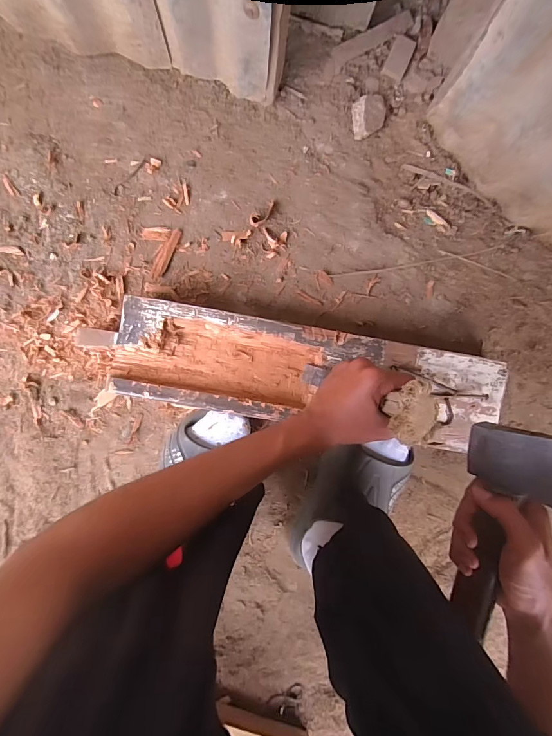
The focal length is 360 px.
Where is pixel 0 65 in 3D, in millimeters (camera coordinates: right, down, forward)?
(-368, -404, 478)

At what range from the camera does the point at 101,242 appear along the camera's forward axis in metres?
0.51

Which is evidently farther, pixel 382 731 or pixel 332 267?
pixel 332 267

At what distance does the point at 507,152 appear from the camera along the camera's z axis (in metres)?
0.47

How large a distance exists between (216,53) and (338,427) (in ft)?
1.56

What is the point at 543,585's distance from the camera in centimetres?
30.9

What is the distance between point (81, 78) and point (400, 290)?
21.06 inches

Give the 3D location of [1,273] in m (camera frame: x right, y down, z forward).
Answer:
(-0.390, -0.134, 0.509)

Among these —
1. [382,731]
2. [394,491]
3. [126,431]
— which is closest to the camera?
[382,731]

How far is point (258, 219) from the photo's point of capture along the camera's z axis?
0.51 meters

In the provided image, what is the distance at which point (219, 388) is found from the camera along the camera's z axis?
503mm

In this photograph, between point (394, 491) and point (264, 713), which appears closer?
point (394, 491)

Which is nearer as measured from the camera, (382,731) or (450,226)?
(382,731)

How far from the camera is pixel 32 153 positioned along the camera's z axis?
491mm

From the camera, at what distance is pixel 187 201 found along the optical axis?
517 mm

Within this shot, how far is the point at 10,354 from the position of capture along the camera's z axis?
20.55 inches

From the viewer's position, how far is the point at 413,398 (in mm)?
337

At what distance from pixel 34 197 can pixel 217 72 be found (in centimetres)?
30.2

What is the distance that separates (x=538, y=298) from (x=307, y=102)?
0.46 meters

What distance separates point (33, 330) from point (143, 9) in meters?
0.42

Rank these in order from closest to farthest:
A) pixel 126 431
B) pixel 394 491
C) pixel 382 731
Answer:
pixel 382 731
pixel 394 491
pixel 126 431

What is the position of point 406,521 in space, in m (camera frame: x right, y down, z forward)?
(0.211, 0.247, 0.577)

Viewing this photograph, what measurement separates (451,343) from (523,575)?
0.33 m
